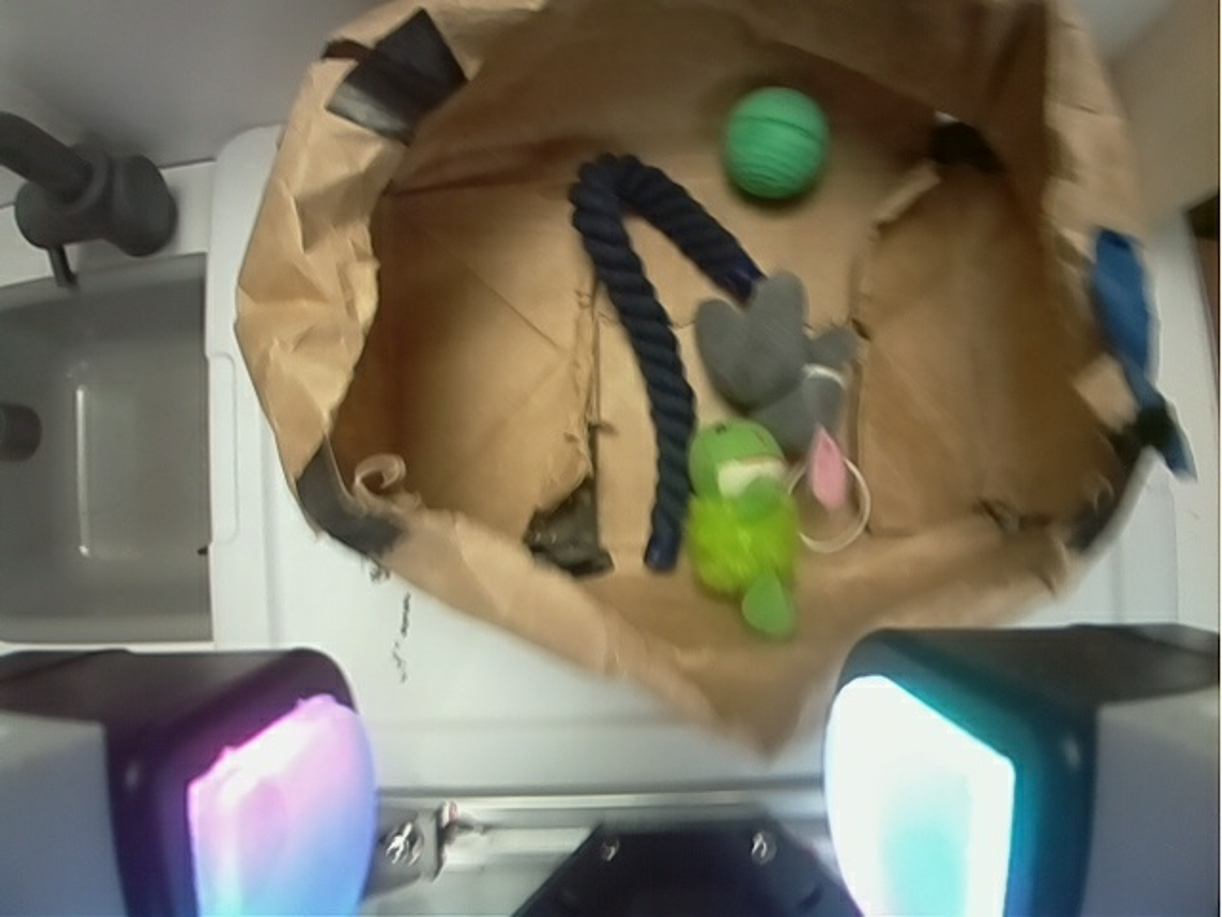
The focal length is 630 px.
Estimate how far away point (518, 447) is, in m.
0.252
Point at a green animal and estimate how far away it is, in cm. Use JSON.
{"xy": [739, 514], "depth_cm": 20.6}
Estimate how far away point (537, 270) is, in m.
0.258
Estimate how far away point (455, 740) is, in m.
0.255
